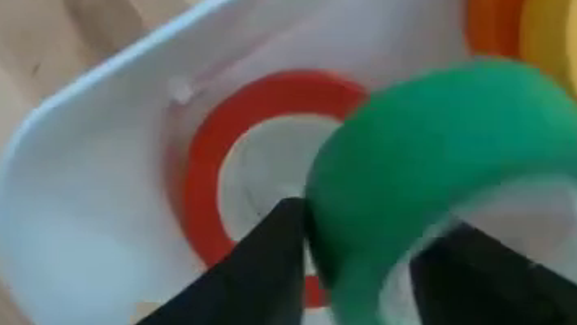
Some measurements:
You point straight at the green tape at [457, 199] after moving 1.1 cm to the right and 2.0 cm up.
